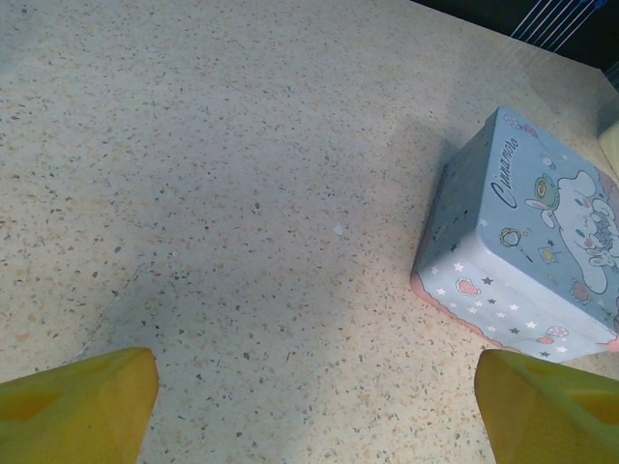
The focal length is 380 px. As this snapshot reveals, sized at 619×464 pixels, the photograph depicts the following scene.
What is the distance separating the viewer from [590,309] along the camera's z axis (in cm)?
22.6

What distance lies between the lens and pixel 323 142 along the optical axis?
32.9 cm

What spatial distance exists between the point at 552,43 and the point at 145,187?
0.782 meters

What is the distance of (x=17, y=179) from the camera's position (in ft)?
0.716

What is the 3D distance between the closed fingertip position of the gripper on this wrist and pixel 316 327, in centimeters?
14.8

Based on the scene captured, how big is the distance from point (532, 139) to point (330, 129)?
0.170 meters

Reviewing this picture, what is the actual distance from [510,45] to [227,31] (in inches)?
19.60

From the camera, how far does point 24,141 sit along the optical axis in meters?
0.232

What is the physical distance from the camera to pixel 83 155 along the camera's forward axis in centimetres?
24.1

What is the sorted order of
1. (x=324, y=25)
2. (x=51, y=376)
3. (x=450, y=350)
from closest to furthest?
1. (x=51, y=376)
2. (x=450, y=350)
3. (x=324, y=25)

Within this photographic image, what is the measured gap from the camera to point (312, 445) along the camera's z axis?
0.664ft

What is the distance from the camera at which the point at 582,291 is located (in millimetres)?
233

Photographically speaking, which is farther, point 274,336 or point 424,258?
point 424,258

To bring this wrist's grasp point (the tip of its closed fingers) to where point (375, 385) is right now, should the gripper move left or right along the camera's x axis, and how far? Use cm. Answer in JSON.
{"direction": "right", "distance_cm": 4.0}

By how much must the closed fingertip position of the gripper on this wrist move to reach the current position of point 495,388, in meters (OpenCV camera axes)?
(0.041, 0.001, -0.009)

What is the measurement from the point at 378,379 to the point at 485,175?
155 mm

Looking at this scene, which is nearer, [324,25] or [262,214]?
[262,214]

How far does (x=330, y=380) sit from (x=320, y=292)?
0.056 m

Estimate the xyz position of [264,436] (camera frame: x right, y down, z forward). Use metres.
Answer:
(-0.024, 0.108, 0.196)

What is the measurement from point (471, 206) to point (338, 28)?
0.302 m

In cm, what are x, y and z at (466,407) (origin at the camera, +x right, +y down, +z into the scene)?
(10.4, 11.7, 24.7)

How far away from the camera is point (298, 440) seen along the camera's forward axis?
201 mm

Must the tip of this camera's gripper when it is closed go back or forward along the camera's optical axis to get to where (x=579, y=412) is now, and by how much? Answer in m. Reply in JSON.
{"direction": "back", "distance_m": 0.031}

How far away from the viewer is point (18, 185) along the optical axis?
21.7 cm

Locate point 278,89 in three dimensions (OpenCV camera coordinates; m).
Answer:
(-0.029, -0.130, 0.344)

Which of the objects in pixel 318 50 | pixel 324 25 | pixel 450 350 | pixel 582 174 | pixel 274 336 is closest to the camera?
pixel 274 336

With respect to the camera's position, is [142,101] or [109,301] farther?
[142,101]
